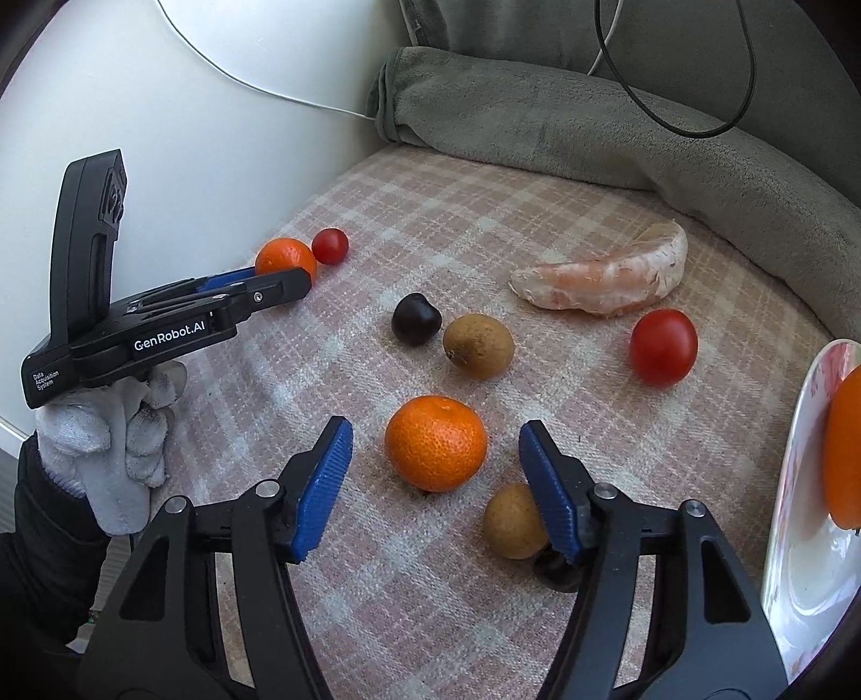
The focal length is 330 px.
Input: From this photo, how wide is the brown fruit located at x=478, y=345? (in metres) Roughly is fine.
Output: roughly 0.03 m
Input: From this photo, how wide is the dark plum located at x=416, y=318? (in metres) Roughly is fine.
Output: roughly 0.02 m
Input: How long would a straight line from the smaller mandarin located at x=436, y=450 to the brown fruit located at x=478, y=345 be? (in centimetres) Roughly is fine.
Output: roughly 5 cm
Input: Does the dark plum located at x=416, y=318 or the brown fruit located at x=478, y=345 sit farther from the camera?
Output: the dark plum
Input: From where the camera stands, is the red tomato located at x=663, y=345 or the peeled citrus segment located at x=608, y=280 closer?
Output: the red tomato
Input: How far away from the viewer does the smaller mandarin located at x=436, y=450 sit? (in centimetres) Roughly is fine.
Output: roughly 10 cm
